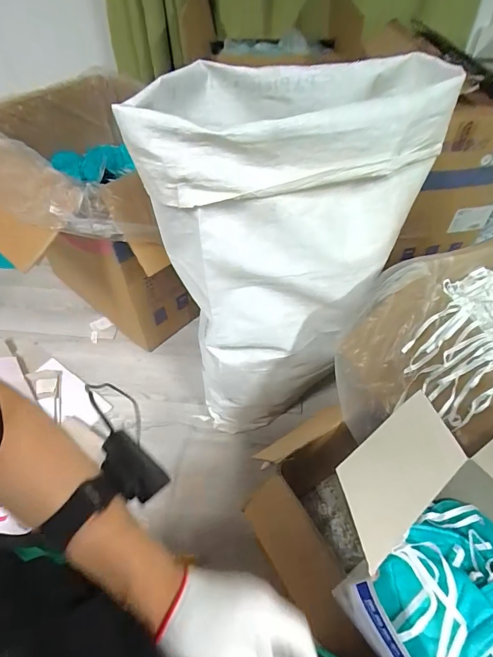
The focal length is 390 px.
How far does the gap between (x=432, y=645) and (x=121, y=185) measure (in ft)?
2.840

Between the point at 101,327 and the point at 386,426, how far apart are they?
1.050 meters

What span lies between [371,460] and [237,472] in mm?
657

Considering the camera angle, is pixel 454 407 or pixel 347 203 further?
pixel 347 203

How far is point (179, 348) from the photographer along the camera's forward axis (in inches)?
48.23

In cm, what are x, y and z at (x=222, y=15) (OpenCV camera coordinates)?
(-11.4, -149.6, 187.8)

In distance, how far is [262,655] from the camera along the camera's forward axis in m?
0.293

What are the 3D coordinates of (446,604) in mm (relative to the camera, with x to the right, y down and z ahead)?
(207, 286, 407)

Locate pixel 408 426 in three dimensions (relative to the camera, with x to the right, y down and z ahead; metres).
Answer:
(0.186, 0.113, 0.452)

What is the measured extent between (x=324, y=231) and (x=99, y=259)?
605 millimetres

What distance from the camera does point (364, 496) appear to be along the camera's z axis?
1.370 feet

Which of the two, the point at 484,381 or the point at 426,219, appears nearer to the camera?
the point at 484,381

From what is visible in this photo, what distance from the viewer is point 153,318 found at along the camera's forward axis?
1.175 meters

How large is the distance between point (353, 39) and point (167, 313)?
89.8 cm

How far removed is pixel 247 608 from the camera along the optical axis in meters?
0.306

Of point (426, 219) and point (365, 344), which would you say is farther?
point (426, 219)

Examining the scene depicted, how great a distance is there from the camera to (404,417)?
1.488 feet

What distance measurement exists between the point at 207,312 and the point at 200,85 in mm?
419

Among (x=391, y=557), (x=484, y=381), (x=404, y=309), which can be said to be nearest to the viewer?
(x=391, y=557)

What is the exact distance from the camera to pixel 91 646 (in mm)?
390

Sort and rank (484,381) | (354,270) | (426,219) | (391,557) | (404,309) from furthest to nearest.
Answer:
(426,219) → (354,270) → (404,309) → (484,381) → (391,557)

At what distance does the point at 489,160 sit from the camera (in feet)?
3.791

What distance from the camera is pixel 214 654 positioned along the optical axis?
286 millimetres
